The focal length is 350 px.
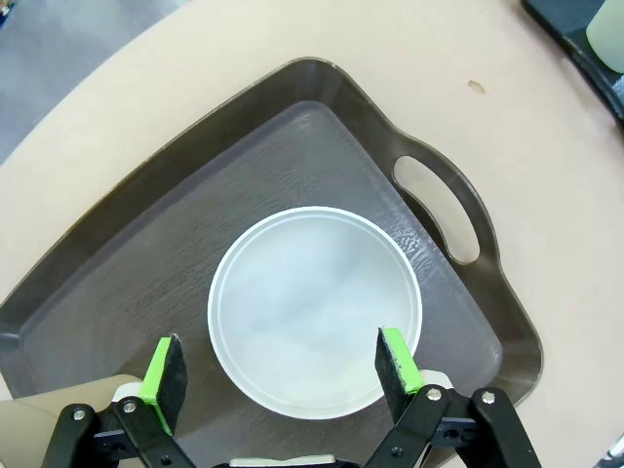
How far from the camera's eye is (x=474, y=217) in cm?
20.5

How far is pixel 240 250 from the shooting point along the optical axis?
19.1cm

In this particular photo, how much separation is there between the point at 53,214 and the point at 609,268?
19.46 inches

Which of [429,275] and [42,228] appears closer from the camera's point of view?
[429,275]

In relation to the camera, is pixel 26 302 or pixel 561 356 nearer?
pixel 561 356

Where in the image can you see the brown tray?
(469,200)

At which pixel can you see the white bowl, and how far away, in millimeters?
[312,301], 226 millimeters

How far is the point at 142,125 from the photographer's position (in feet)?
0.874

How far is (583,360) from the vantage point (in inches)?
8.52

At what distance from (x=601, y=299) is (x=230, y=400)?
30.9 centimetres

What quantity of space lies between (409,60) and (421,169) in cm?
9.7

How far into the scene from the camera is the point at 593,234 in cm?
22.8

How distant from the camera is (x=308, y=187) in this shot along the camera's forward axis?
246mm

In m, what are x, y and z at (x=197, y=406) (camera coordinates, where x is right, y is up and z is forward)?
(-0.078, -0.120, 0.231)

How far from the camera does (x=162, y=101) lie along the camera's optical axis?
268 mm

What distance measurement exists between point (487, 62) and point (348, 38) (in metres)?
0.124

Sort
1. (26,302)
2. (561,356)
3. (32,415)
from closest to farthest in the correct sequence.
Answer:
(32,415)
(561,356)
(26,302)

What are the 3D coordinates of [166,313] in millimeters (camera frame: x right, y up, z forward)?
(-101, -52, 241)

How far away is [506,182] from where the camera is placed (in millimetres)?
239
